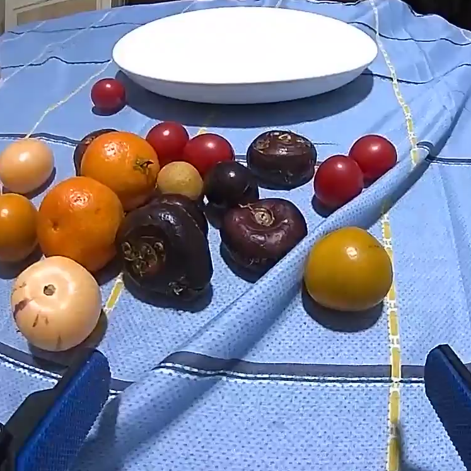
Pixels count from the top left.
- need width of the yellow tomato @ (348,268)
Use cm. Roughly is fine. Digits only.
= 4
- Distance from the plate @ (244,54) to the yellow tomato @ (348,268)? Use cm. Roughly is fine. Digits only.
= 32
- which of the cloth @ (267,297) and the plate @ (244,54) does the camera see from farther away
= plate
